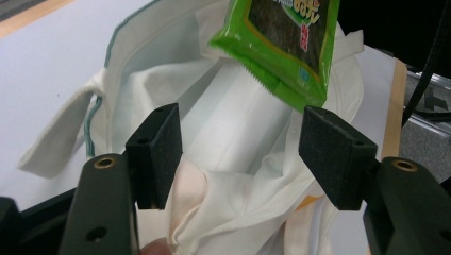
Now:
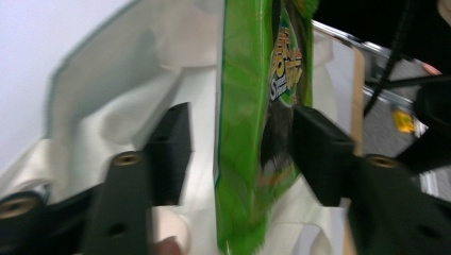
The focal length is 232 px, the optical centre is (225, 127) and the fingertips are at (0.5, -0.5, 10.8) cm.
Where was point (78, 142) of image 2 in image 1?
[126, 89]
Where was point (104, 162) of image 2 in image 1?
[144, 106]
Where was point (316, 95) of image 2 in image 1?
[337, 84]
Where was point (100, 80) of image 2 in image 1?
[151, 47]
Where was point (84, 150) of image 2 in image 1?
[130, 95]
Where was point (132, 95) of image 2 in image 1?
[174, 66]
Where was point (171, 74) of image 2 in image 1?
[210, 61]
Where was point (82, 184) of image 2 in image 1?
[124, 121]
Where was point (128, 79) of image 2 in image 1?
[173, 55]
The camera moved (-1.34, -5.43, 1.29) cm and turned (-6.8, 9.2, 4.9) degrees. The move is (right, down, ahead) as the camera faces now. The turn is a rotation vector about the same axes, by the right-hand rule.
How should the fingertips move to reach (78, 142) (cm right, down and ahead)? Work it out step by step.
Same point in image 1: (126, 89)
Lens distortion: small
With the camera's turn undone = (126, 89) rotated by (6.8, -9.2, -4.9) degrees = (70, 67)
Shift in y = 67 - 142 = -75 px
Pixels from centre = 67 - 127 = -60 px
Depth = (focal length × move down - pixels from centre × move ahead) / shift = (232 × (-5.43) - (-60) × 1.29) / (-75) = (-1259.76 - (-77.4)) / (-75) = -1182.36 / (-75) = 15.8 cm
Right of the camera ≈ -10.2 cm
Down from the camera ≈ 1.0 cm
From the fingertips = (right, down, depth) - fingertips = (-10.2, 1.0, 15.8) - (0.5, -0.5, 10.8) = (-10.7, 1.5, 5.0) cm
Between the fingers? no
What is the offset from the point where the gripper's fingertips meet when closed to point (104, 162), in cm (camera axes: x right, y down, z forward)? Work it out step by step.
Same point in image 1: (144, 106)
Lens distortion: small
With the camera's turn undone = (144, 106) rotated by (6.8, -9.2, -4.9) degrees = (95, 85)
Shift in y = 85 - 162 = -77 px
Pixels from centre = 85 - 127 = -42 px
Depth = (focal length × move down - pixels from centre × move ahead) / shift = (232 × (-5.43) - (-42) × 1.29) / (-77) = (-1259.76 - (-54.18)) / (-77) = -1205.58 / (-77) = 15.7 cm
Right of the camera = (x - centre x) × depth / focal length = (104 - 225) × 15.7 / 232 = -8.2 cm
Down from the camera = (y - centre y) × depth / focal length = (162 - 127) × 15.7 / 232 = 2.4 cm
From the fingertips = (right, down, depth) - fingertips = (-8.2, 2.4, 15.7) - (0.5, -0.5, 10.8) = (-8.7, 2.9, 4.9) cm
Between the fingers? no
